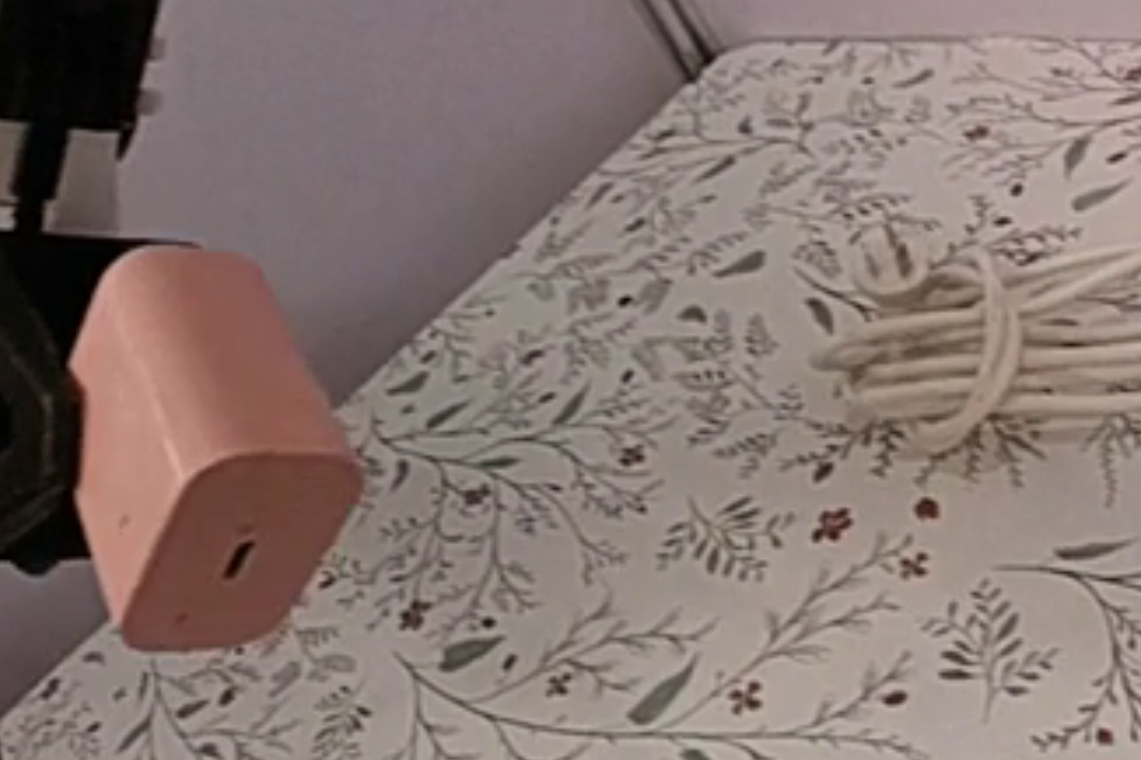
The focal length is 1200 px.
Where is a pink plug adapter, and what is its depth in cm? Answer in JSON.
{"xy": [215, 460], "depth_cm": 13.9}
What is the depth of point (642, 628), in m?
0.45
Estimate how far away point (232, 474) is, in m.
0.14
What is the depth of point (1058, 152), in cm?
54.2
